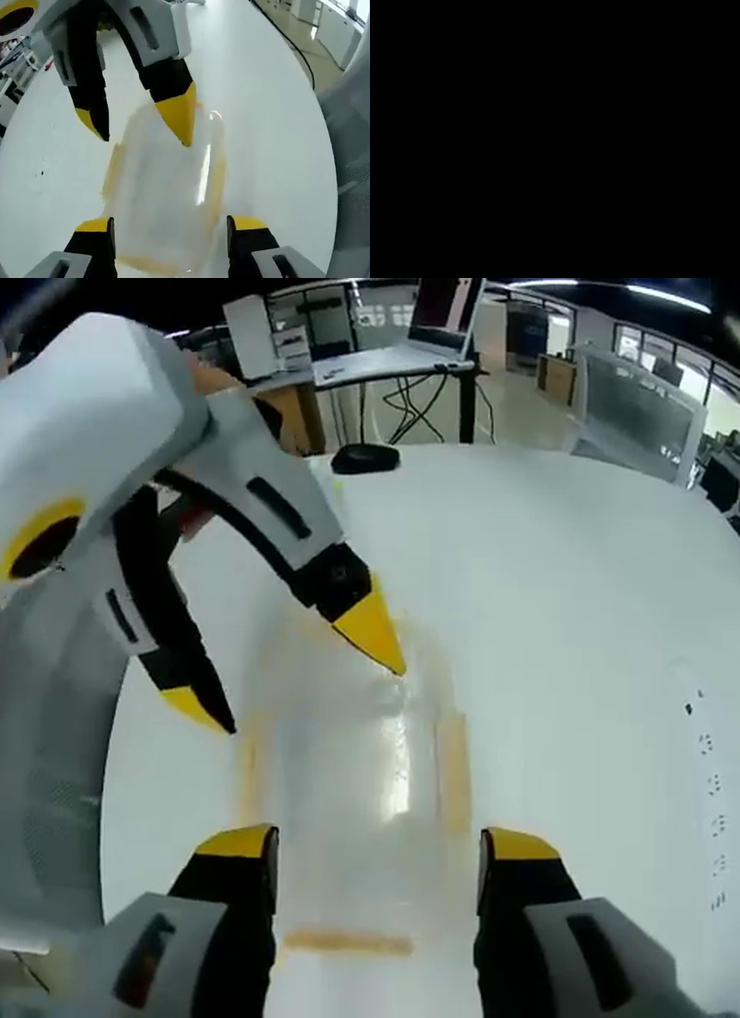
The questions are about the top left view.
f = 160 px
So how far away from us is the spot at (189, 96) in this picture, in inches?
4in
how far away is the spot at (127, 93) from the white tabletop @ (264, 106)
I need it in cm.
26cm
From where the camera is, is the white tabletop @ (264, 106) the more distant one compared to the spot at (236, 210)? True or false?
true
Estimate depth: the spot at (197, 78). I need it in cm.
29cm
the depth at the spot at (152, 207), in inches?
8in
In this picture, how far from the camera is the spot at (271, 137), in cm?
22cm
